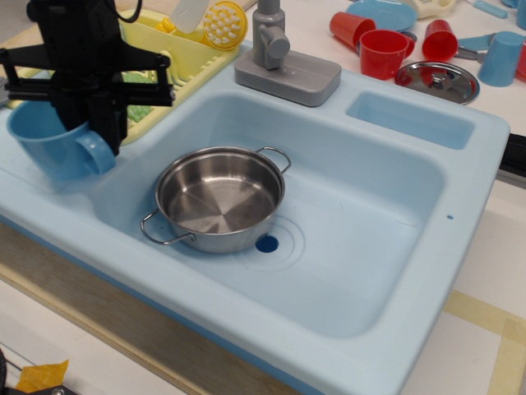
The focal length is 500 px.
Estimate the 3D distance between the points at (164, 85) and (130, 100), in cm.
2.4
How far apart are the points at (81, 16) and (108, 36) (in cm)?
3.1
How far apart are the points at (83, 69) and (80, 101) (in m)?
0.030
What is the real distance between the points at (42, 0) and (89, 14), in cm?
2.5
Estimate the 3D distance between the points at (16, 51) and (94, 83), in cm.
4.6
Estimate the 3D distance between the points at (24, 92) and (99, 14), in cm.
7.1
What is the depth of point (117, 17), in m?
0.303
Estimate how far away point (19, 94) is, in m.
0.304
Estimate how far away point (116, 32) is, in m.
0.303
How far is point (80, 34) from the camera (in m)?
0.266
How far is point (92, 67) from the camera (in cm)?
28.0
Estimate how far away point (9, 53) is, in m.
0.290
